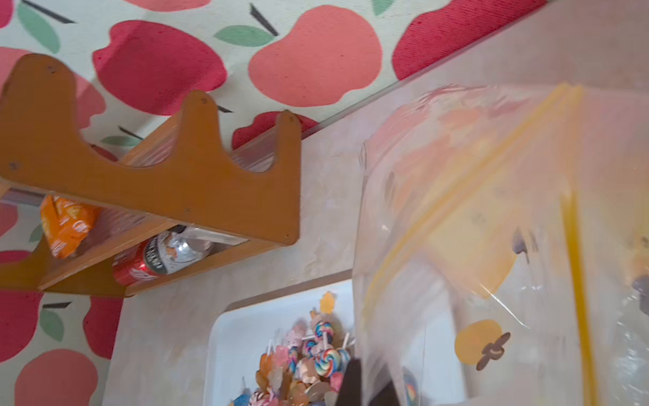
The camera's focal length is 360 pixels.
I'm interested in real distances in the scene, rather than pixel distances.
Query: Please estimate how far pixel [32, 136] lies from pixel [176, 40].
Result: 19.0 centimetres.
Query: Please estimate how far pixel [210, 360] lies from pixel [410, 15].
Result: 51.5 centimetres.
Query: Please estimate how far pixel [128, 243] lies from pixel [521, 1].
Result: 52.3 centimetres.
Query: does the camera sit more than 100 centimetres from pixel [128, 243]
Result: Nope.
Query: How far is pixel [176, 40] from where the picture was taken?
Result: 42.7 centimetres.
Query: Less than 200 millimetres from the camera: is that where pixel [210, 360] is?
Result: Nope.
